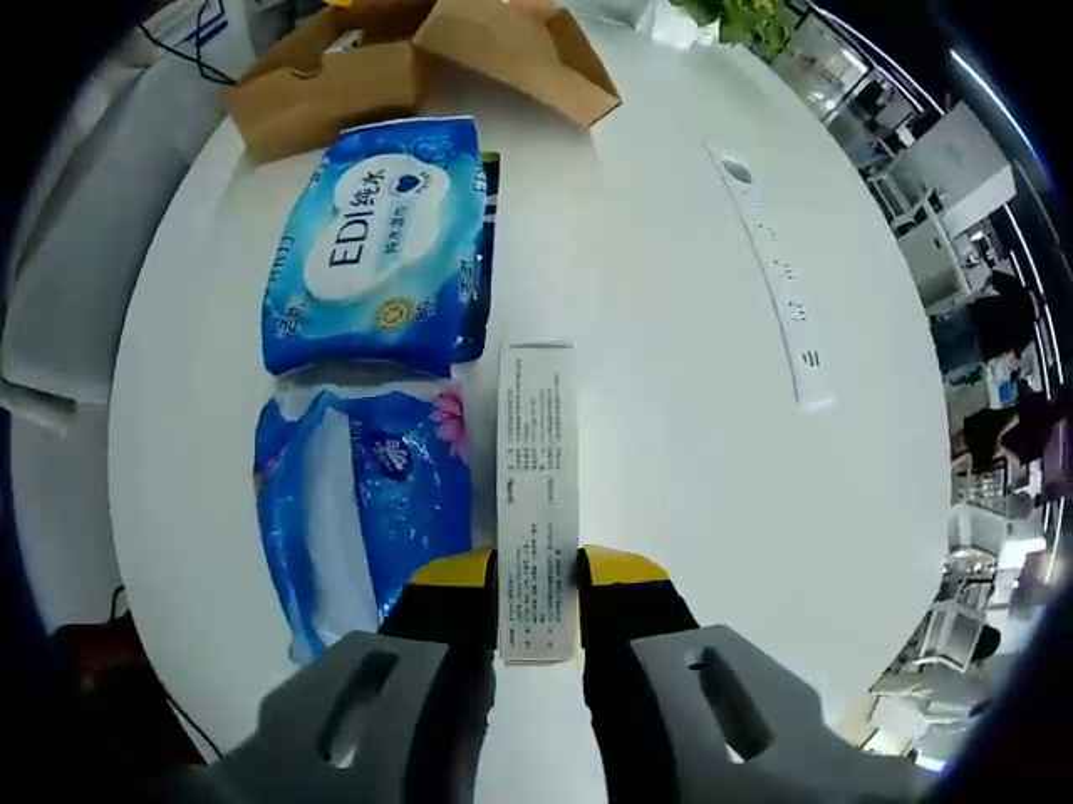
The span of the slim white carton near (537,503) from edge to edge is 3cm.
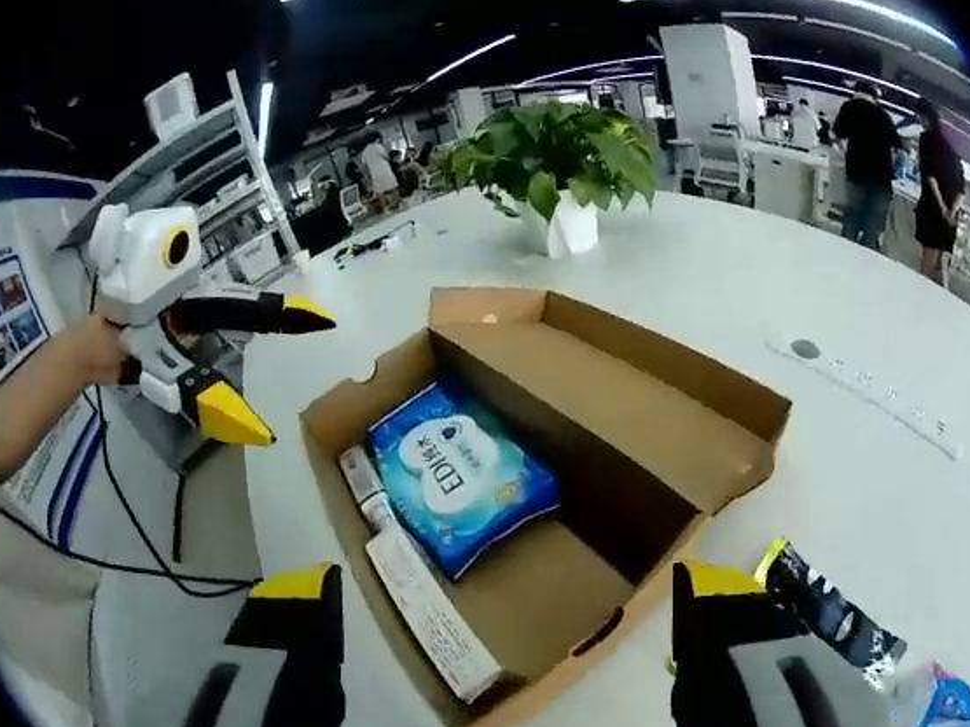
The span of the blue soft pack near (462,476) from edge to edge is 10cm.
